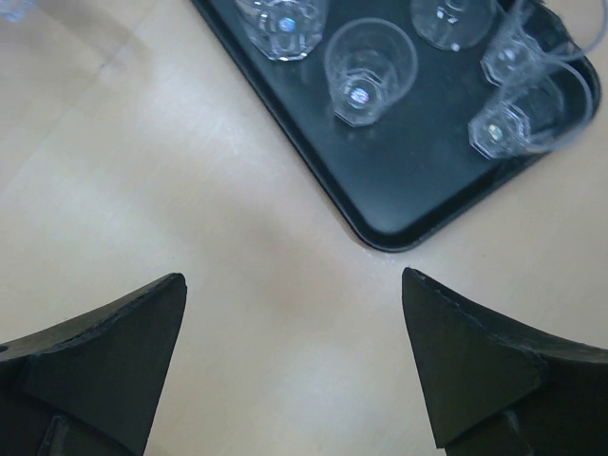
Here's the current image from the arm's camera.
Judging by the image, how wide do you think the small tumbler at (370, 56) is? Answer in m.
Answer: ~0.081m
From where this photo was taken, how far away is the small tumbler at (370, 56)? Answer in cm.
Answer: ~32.9cm
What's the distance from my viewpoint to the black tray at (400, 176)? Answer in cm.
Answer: ~32.7cm
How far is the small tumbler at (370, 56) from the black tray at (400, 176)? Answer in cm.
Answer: ~10.9cm
